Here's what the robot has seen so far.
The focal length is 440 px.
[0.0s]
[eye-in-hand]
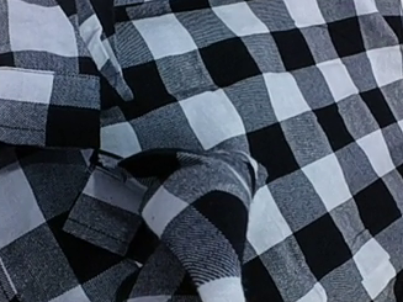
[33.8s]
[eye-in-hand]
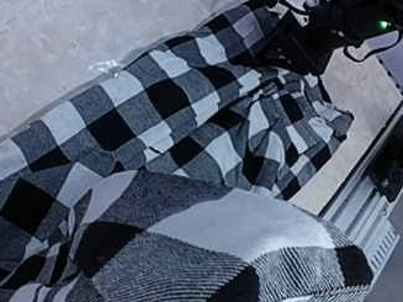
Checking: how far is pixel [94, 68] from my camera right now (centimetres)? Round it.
46 cm.
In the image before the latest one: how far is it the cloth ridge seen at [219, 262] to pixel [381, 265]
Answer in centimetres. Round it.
26 cm.
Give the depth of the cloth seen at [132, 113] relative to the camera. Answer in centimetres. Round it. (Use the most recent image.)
43 cm.
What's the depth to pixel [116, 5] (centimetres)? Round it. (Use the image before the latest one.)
29 cm.
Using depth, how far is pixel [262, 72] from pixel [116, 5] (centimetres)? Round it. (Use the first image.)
13 cm.
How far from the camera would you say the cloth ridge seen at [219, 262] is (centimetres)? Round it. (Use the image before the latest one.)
11 cm.
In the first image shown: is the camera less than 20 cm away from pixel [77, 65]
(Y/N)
N.
